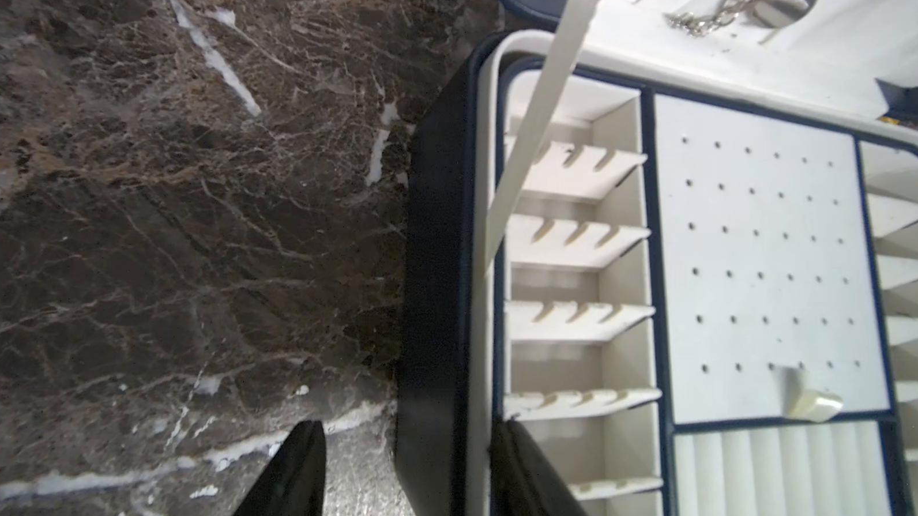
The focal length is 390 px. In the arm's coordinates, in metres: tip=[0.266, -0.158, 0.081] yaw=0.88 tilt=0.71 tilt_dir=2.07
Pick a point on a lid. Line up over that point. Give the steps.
Lid: pixel (861, 68)
Spot straight below the gripper: (357, 378)
Error right in the picture ≈ 0.206 m
Error up in the picture ≈ 0.124 m
Picture right, in the arm's axes = (cos(yaw), sin(yaw)) = (cos(0.88), sin(0.88)) = (0.637, 0.771)
Picture up, in the arm's axes = (-sin(yaw), cos(yaw)) = (-0.771, 0.637)
Move = error right · picture right + error up · picture up = 0.206 · (0.637, 0.771) + 0.124 · (-0.771, 0.637) = (0.036, 0.238) m
New position = tip + move = (0.266, -0.158) + (0.036, 0.238) = (0.302, 0.080) m
Length of the move = √(0.036² + 0.238²) = 0.241 m
Lined up already (within 0.02 m)? 0.241 ≥ 0.02, so no
